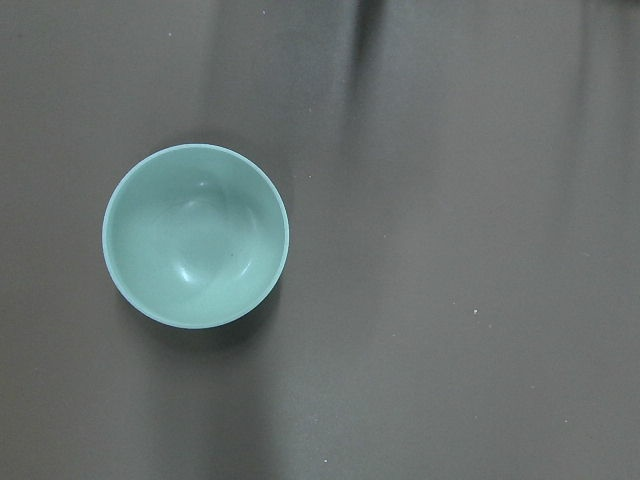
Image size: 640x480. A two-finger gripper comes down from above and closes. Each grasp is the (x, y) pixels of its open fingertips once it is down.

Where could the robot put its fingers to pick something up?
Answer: [[215, 228], [317, 227]]

